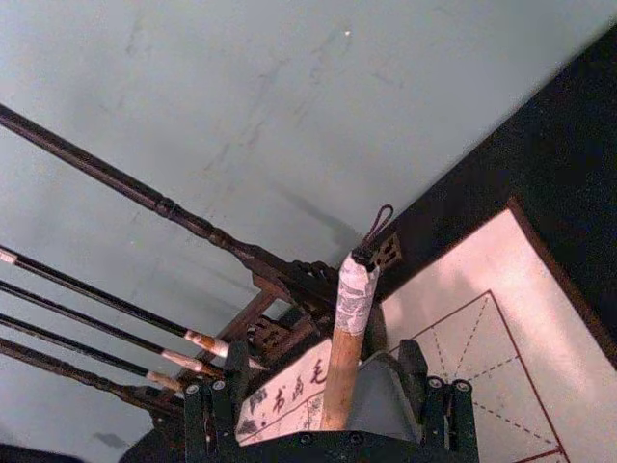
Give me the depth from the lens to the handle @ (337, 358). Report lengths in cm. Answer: 16.6
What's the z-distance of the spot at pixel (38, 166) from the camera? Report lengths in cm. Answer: 37.9
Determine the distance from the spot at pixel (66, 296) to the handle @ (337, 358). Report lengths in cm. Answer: 48.1
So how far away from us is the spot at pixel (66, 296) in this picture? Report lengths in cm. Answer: 50.7
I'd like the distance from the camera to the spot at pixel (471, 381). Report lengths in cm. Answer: 23.4
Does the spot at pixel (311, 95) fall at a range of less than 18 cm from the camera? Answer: no
